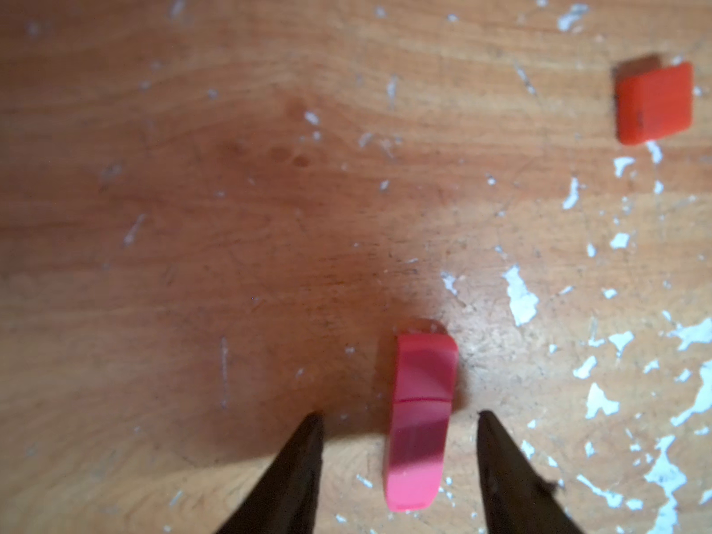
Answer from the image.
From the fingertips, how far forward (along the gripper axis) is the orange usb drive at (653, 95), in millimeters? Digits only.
29
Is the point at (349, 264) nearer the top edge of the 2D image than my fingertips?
yes
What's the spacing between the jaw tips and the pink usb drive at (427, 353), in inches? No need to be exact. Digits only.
1
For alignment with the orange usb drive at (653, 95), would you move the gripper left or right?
right
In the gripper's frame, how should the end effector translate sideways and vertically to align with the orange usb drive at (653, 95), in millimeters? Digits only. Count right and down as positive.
69, -88
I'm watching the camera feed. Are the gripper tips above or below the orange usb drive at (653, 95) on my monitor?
below
